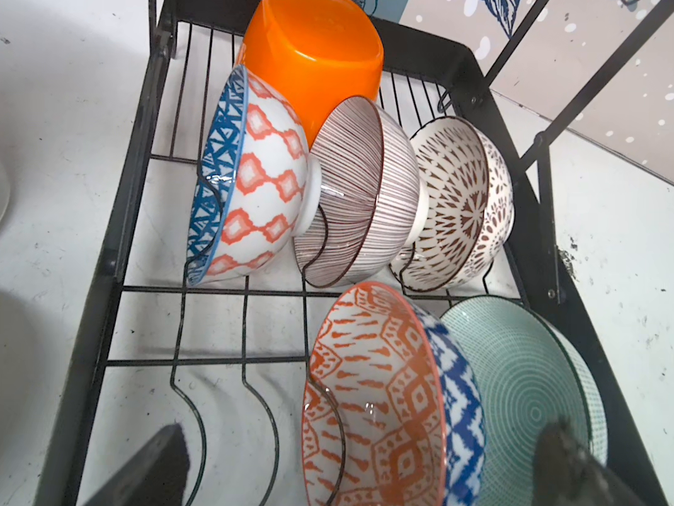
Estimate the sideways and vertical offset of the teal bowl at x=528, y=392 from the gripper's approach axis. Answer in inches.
Go 3.3 inches right and 3.5 inches down.
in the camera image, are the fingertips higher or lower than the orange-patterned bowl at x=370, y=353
The fingertips are lower in the camera image.
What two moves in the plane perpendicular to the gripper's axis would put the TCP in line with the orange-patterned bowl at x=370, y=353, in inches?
Move 0.2 inches right and 3.7 inches down.
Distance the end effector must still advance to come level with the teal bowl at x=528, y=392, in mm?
Approx. 89 millimetres.
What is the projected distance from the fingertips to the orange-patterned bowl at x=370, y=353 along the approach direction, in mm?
120 millimetres or so.
